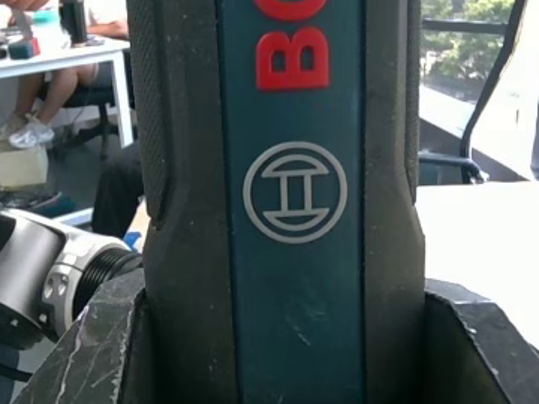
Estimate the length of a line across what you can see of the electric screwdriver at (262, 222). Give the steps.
Actual size ≈ 3.3 cm
Edge pixels: (151, 223), (416, 221)
Size in the image = √((416 − 151)² + (223 − 221)²) = 265 px
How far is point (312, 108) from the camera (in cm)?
6.5
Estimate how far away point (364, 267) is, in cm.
7.1
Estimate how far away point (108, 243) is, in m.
0.312
